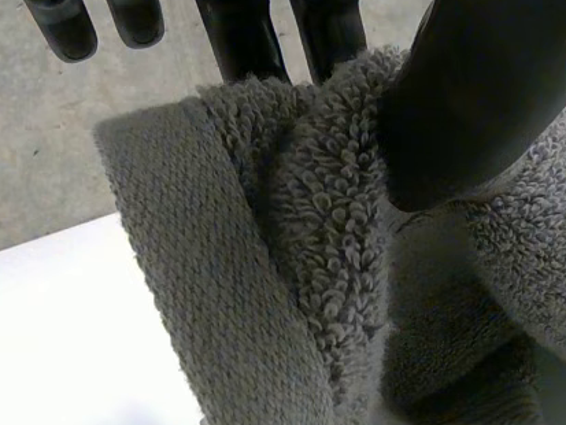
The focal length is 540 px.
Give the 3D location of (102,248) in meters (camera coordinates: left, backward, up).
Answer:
(0.194, -0.587, -0.039)

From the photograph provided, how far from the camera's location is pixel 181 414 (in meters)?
0.316

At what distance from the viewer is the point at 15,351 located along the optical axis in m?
0.418

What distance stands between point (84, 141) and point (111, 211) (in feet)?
0.313

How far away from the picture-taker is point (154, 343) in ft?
1.279

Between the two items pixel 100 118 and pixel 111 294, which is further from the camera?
pixel 100 118

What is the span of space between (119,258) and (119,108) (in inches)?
8.61

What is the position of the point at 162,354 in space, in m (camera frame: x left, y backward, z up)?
(0.083, -0.374, -0.097)

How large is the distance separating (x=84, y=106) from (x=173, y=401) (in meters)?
0.445

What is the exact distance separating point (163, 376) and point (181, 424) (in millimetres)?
49

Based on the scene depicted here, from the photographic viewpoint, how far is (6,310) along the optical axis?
0.490 m

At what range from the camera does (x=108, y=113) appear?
26.41 inches

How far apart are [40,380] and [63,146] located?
35.7cm

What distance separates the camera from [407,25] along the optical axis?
831 mm

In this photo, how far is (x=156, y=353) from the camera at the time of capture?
378 millimetres

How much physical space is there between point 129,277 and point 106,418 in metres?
0.191

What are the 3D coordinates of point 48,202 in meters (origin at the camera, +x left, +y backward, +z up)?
(0.285, -0.665, 0.013)

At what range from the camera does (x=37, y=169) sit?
2.136 ft

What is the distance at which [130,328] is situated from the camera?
417 millimetres

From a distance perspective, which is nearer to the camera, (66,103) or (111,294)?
(111,294)
